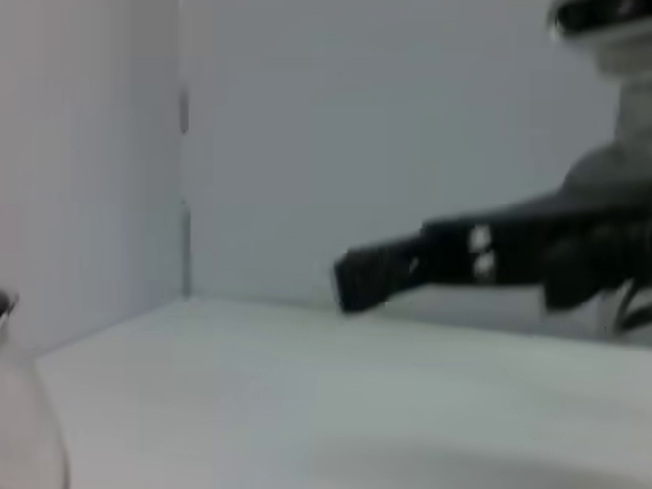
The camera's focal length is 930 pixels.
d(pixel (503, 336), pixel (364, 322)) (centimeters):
13
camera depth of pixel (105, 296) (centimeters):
81
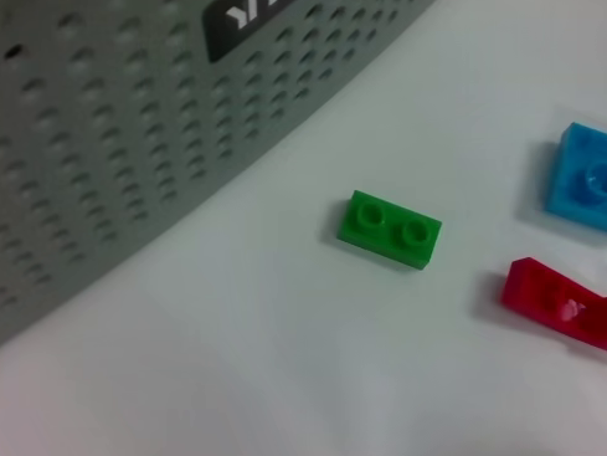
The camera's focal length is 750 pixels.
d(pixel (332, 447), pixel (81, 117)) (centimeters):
13
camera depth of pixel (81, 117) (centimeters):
15
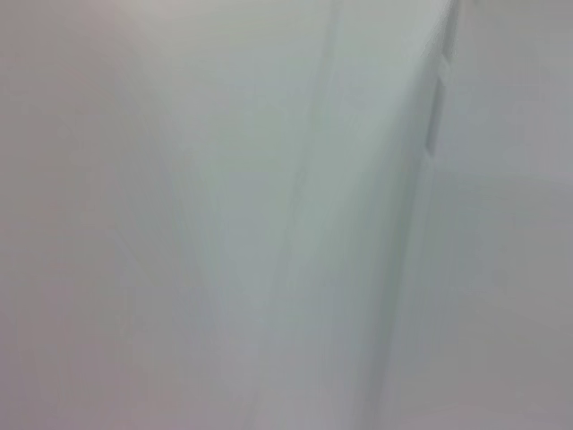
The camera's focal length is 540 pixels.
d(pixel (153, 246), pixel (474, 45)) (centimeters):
80
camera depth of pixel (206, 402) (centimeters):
59
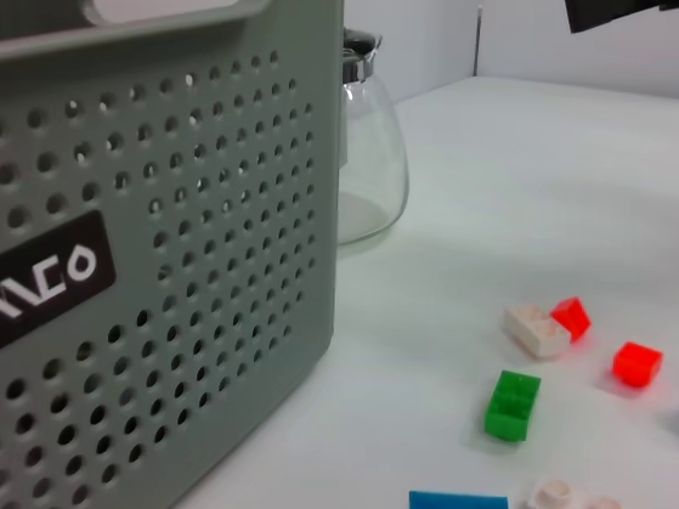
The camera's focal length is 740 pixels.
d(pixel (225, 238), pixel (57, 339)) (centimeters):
7
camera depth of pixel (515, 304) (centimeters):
39
